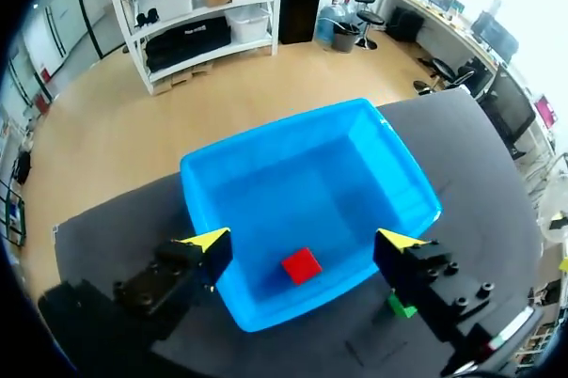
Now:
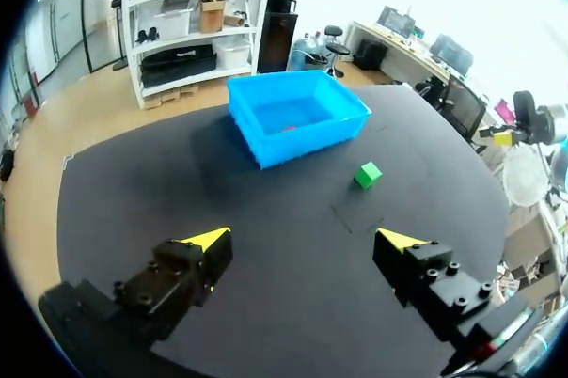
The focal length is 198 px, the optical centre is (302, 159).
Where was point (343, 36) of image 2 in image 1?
[375, 3]
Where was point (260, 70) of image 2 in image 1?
[282, 41]
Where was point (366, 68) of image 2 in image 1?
[400, 39]
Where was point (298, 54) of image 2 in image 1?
[325, 22]
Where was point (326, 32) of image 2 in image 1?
out of view
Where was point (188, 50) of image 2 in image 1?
[197, 25]
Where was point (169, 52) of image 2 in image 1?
[176, 30]
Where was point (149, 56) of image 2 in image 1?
[154, 39]
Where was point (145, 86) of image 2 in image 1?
[152, 71]
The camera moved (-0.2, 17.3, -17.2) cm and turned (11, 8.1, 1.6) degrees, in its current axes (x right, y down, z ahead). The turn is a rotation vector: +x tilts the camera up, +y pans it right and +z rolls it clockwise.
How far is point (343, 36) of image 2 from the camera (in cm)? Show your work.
Match in image 1: (375, 3)
Lens distortion: too large to triangulate
Depth by eye ≈ 231.4 cm
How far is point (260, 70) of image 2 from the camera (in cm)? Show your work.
Match in image 1: (282, 41)
Lens distortion: too large to triangulate
Depth by eye ≈ 193.1 cm
